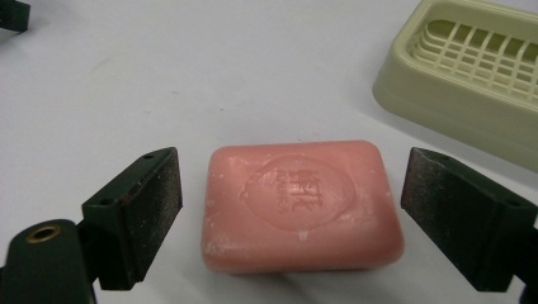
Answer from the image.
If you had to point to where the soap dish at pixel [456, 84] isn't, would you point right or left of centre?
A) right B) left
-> B
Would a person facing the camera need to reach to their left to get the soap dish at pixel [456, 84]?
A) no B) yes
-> B
